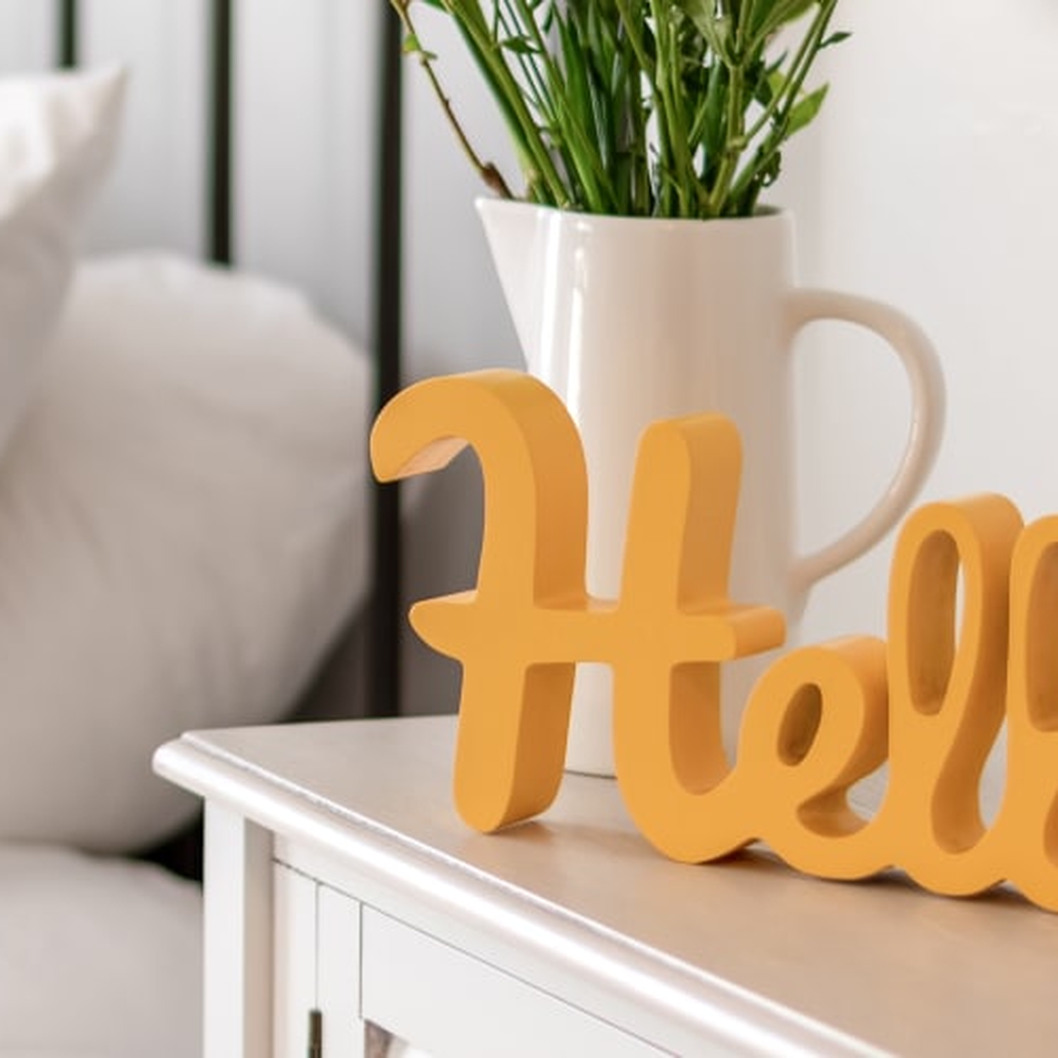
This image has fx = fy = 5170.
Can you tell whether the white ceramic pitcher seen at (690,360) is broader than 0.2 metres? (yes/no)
no
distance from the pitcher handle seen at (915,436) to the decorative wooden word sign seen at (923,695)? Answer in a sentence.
distance from the pitcher handle seen at (915,436) to the decorative wooden word sign seen at (923,695) is roughly 0.14 metres
